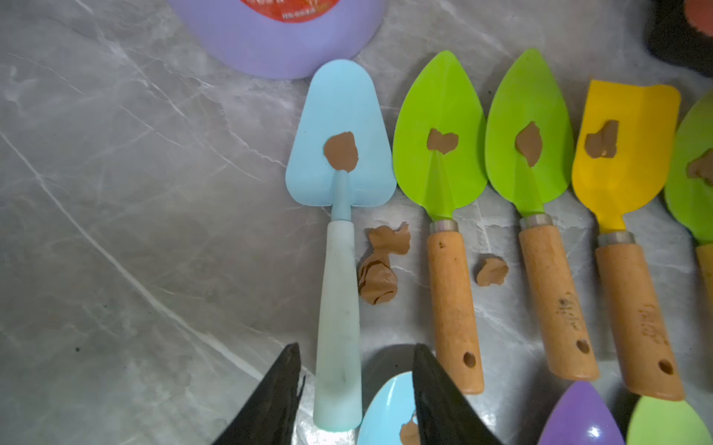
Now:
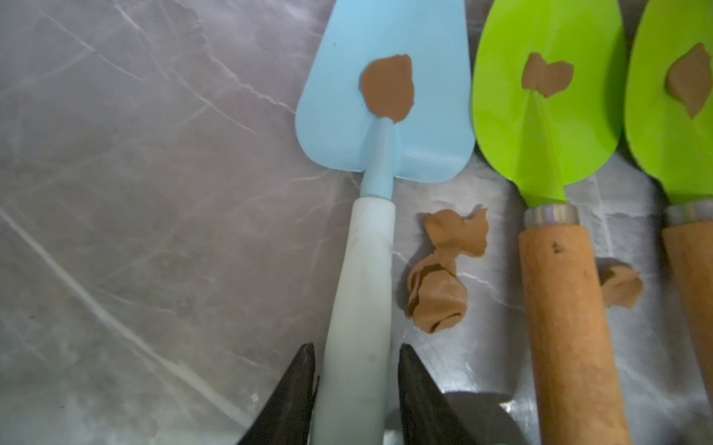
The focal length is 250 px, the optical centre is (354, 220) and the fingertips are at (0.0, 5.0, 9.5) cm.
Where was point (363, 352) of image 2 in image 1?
[343, 310]
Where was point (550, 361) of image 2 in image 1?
[437, 311]
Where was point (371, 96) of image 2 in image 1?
[332, 158]
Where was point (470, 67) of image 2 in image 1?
[392, 138]
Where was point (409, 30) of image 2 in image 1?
[350, 116]
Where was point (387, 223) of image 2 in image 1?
[350, 236]
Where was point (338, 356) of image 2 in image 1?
[327, 313]
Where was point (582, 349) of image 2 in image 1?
[452, 301]
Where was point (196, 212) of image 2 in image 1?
[220, 232]
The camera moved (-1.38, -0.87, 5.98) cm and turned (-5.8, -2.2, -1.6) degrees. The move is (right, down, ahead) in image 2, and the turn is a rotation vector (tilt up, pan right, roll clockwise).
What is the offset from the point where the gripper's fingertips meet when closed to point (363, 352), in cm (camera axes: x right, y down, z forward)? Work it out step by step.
In image 1: (343, 310)
Lens distortion: small
Without the rotation = (343, 310) rotated by (5.8, 2.2, 1.6) degrees = (351, 282)
Parallax in y = 282 - 352 = -70 px
Pixels from centre = 282 - 220 = 62 px
Depth = (focal length · move down - pixels from centre · move ahead) / parallax = (250 · (-0.87) - 62 · 5.98) / (-70) = (-217.5 - 370.76) / (-70) = -588.26 / (-70) = 8.4 cm
Right of the camera ≈ 0.3 cm
Down from the camera ≈ 4.2 cm
Offset = (right, down, depth) - fingertips = (0.3, 4.2, 8.4) - (0.0, 5.0, 9.5) = (0.3, -0.8, -1.1) cm
Would closing now pinch that exact spot? maybe
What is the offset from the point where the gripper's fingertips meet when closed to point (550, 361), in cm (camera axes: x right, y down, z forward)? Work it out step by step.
In image 1: (437, 311)
Lens distortion: small
Without the rotation = (437, 311) rotated by (5.8, 2.2, 1.6) degrees = (443, 287)
Parallax in x = 443 - 550 = -107 px
Pixels from centre = 443 - 354 = 89 px
Depth = (focal length · move right - pixels from centre · move ahead) / parallax = (250 · (-1.38) - 89 · 5.98) / (-107) = (-345 - 532.22) / (-107) = -877.22 / (-107) = 8.2 cm
Right of the camera ≈ 6.4 cm
Down from the camera ≈ 4.3 cm
Offset = (right, down, depth) - fingertips = (6.4, 4.3, 8.2) - (0.0, 5.0, 9.5) = (6.4, -0.7, -1.3) cm
Would closing now pinch that exact spot? no
